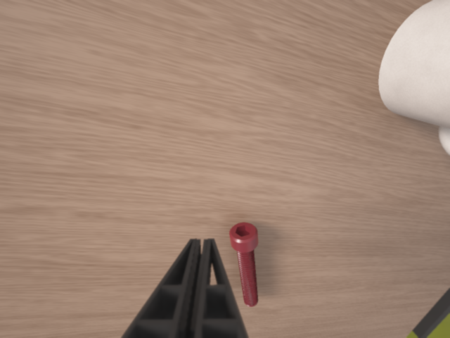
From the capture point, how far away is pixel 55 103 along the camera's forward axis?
141mm

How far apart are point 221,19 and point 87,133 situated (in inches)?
4.34

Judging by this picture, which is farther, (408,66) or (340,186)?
(340,186)

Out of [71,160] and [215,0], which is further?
[71,160]

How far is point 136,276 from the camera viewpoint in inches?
8.49

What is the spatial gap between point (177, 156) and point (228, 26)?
91 millimetres

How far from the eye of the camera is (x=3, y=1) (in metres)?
0.116

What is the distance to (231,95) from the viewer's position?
16.2 cm

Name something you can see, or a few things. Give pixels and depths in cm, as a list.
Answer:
- bolt (246, 259): 21.1 cm

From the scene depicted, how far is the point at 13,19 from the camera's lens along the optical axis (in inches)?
4.73

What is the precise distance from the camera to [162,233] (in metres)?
0.201

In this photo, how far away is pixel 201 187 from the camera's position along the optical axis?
7.46 inches

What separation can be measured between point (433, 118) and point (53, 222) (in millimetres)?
279

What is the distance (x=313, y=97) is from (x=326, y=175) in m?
0.075

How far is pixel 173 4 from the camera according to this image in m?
0.132

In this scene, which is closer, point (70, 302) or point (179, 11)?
point (179, 11)

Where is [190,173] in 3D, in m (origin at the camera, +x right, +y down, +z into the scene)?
(-0.027, 0.004, 0.182)

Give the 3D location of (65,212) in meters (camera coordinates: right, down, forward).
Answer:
(-0.117, 0.032, 0.173)
